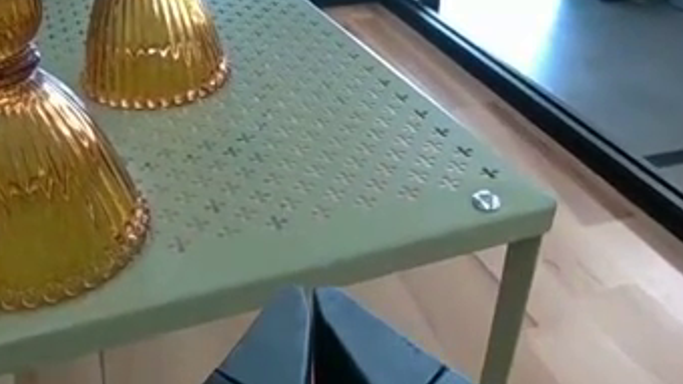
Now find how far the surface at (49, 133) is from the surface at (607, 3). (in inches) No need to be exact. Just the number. 153
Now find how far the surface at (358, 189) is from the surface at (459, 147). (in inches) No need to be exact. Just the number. 2
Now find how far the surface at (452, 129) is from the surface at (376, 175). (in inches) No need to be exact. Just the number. 2
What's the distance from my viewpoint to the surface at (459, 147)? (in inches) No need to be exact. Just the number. 10
